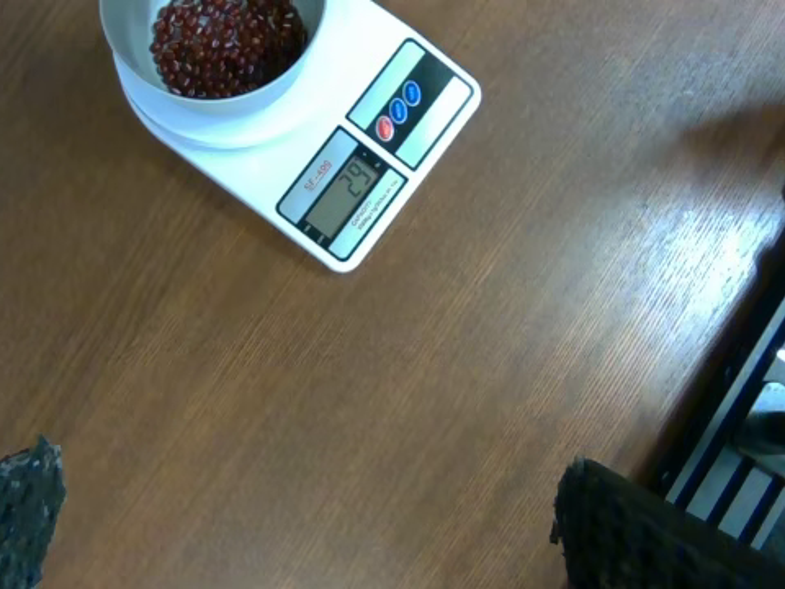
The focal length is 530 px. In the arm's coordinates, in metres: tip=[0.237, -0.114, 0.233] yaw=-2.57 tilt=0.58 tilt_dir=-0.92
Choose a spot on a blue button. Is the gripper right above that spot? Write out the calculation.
Blue button: pixel (412, 95)
Going straight down, the gripper lands at: (335, 394)
Gap right in the image ≈ 0.048 m
Gap up in the image ≈ 0.189 m
Image right, in the arm's axes = (cos(yaw), sin(yaw)) = (cos(-2.57), sin(-2.57)) = (-0.841, -0.541)
Image up, in the arm's axes = (-sin(yaw), cos(yaw)) = (0.541, -0.841)
Move = gap right × image right + gap up × image up = 0.048 × (-0.841, -0.541) + 0.189 × (0.541, -0.841) = (0.062, -0.185) m
Target = tip + move = (0.237, -0.114) + (0.062, -0.185) = (0.299, -0.299) m
Length of the move = √(0.062² + (-0.185)²) = 0.195 m
Lined up (within 0.02 m)? 0.195 ≥ 0.02, so no
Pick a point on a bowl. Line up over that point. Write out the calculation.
Bowl: pixel (133, 43)
Going straight down, the gripper lands at: (335, 394)
Gap right in the image ≈ -0.116 m
Gap up in the image ≈ 0.199 m
Image right, in the arm's axes = (cos(yaw), sin(yaw)) = (cos(-2.57), sin(-2.57)) = (-0.841, -0.541)
Image up, in the arm's axes = (-sin(yaw), cos(yaw)) = (0.541, -0.841)
Move = gap right × image right + gap up × image up = -0.116 × (-0.841, -0.541) + 0.199 × (0.541, -0.841) = (0.205, -0.105) m
Target = tip + move = (0.237, -0.114) + (0.205, -0.105) = (0.442, -0.219) m
Length of the move = √(0.205² + (-0.105)²) = 0.230 m
Lined up before the move (within 0.02 m)? 0.230 ≥ 0.02, so no
